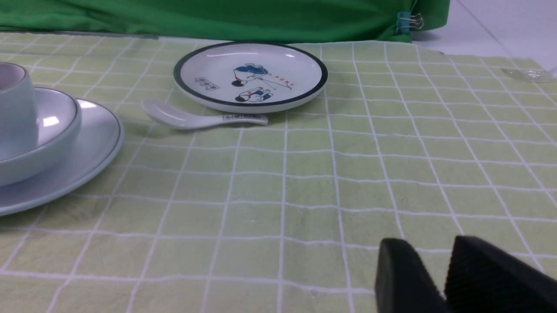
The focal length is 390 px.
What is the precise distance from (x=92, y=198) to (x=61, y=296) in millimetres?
96

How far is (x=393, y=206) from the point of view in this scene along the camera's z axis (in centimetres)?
33.6

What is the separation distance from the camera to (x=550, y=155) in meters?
0.406

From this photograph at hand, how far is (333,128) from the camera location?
17.19 inches

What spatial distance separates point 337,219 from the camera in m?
0.320

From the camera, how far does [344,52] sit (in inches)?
24.78

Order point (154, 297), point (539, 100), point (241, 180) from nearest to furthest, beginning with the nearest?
point (154, 297) → point (241, 180) → point (539, 100)

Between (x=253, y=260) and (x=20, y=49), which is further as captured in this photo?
(x=20, y=49)

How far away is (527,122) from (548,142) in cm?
4.1

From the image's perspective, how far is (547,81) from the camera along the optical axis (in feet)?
1.820

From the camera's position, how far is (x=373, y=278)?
10.81 inches

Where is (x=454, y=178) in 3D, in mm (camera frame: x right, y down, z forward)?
(165, 18, 370)

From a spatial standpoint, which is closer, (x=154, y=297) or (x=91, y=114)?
(x=154, y=297)

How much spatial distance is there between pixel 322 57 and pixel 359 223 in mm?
359

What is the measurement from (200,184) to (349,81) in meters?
0.285

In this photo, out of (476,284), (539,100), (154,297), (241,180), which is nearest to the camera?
(476,284)

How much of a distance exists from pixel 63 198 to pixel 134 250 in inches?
3.66

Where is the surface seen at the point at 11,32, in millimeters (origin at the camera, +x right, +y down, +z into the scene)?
(-441, -210, 649)

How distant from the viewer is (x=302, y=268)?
280 mm

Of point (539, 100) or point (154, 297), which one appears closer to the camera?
point (154, 297)

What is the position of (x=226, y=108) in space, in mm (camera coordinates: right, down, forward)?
(-57, -57, 436)

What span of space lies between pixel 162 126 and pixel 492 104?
402 millimetres

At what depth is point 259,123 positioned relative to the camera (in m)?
0.438
